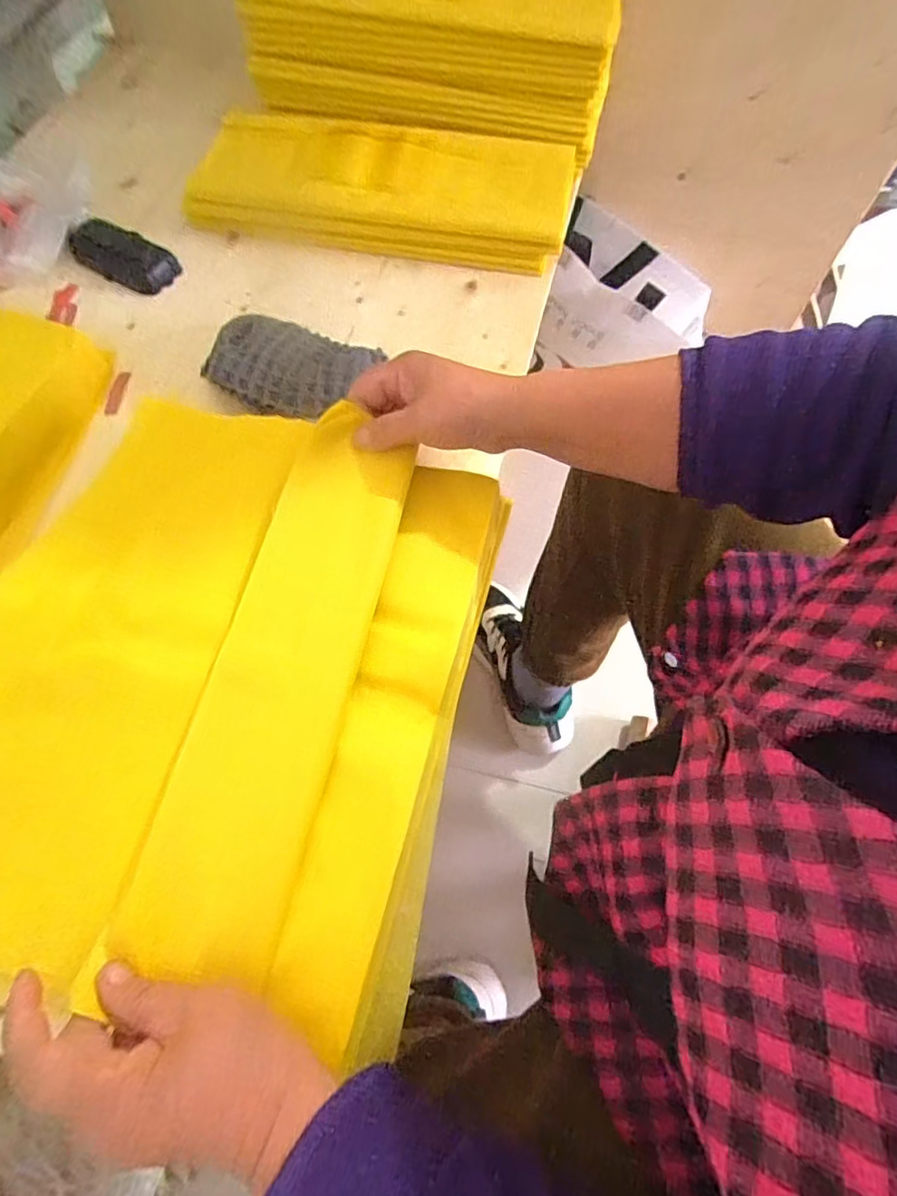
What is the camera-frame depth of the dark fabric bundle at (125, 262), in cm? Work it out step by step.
Edges: (72, 229), (172, 285)
Real size parallel to the image plane ≈ 11.4 cm
Size in pixels = √((172 - 72)² + (285 - 229)²) = 115 px
Focal length ≈ 560 px
Distance from the camera = focal length × real size / size in pixels = 560 × 11.4 / 115 = 55.5 cm
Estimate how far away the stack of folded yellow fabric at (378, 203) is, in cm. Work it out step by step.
Edges: (196, 166), (569, 213)
Real size parallel to the image plane ≈ 38.5 cm
Size in pixels = √((569 - 196)² + (213 - 166)²) = 376 px
Distance from the camera = focal length × real size / size in pixels = 560 × 38.5 / 376 = 57.3 cm
